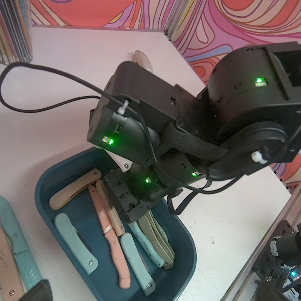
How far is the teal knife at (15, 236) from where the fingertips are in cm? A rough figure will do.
About 26 centimetres
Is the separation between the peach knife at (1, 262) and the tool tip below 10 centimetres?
No
